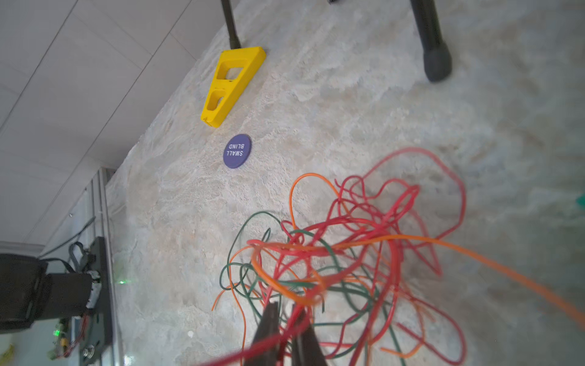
- the purple disc at column 236, row 153 width across: 0.050 metres.
- depth at the purple disc at column 236, row 153: 0.290 metres.
